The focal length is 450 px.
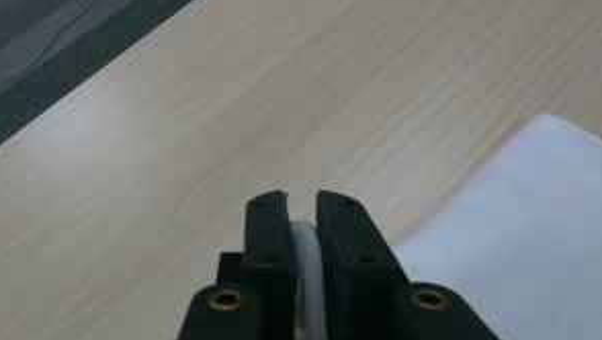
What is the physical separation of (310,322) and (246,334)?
1.27 inches

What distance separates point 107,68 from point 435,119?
0.886 feet

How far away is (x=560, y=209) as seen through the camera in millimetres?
263

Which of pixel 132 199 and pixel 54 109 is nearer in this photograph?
pixel 132 199

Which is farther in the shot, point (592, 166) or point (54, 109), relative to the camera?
point (54, 109)

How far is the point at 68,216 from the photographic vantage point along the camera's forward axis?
0.991 ft

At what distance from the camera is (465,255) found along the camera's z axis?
0.26m

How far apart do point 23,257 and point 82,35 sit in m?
1.45

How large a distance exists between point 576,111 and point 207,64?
266 millimetres

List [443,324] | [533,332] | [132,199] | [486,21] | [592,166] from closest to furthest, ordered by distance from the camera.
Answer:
[443,324]
[533,332]
[592,166]
[132,199]
[486,21]

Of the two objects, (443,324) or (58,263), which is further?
(58,263)

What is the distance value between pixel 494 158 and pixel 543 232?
0.172 feet

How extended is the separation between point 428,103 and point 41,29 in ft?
5.46

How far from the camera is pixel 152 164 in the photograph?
1.042 ft

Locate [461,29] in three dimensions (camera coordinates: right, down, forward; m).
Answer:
(0.121, -0.105, 0.353)

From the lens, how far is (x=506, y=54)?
0.34m

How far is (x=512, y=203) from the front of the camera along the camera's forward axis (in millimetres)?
269

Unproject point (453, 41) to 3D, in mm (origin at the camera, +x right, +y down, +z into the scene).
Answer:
(113, -95, 347)

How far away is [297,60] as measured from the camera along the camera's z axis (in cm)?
35.5

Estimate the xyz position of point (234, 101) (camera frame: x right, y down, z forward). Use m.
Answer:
(-0.051, -0.052, 0.340)

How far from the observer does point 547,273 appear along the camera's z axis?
24.6 cm

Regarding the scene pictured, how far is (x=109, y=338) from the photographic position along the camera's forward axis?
25.4 centimetres

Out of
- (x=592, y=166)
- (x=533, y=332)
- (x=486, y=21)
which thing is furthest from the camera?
(x=486, y=21)
